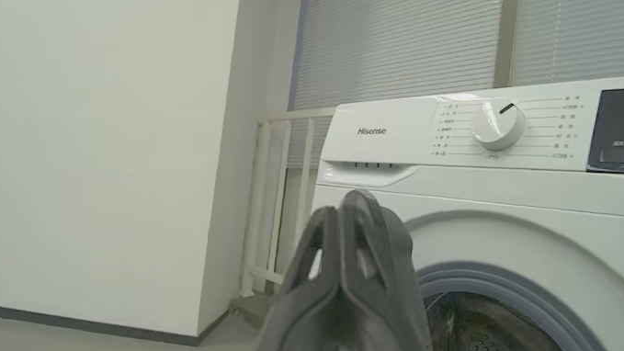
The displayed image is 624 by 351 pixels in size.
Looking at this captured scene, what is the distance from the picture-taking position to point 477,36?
47.98 inches

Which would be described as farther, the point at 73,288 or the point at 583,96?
the point at 73,288

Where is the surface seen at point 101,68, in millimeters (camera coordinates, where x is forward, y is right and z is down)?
(1623, -763, -390)

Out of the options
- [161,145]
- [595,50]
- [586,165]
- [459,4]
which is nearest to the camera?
[586,165]

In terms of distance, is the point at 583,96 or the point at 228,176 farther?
the point at 228,176

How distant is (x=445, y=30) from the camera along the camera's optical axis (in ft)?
4.260

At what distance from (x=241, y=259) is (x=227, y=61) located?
81.0 cm

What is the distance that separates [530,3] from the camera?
1.108m

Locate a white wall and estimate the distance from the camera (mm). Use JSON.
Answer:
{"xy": [14, 73], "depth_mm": 1639}

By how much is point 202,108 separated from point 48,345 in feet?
3.082

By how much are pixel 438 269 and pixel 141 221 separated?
4.576 feet

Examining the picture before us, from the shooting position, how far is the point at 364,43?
153.2 centimetres

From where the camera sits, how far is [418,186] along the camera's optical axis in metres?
0.520

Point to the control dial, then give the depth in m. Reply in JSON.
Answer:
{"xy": [498, 124], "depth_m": 0.450}

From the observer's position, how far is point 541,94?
437 mm

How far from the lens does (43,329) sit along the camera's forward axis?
5.417ft

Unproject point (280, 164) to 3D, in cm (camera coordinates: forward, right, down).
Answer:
(179.8, -12.2, -4.4)

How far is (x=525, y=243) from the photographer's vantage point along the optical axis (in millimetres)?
430

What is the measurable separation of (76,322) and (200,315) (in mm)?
465
